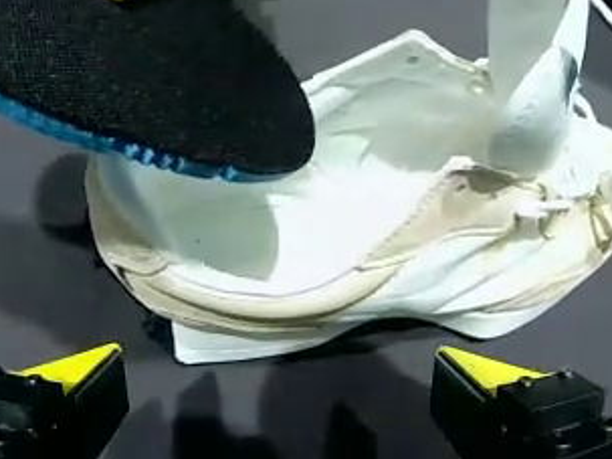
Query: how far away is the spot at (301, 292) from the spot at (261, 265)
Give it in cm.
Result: 1.6 cm
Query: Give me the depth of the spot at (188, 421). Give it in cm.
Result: 18.8 cm
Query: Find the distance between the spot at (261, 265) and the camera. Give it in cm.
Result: 13.9 cm
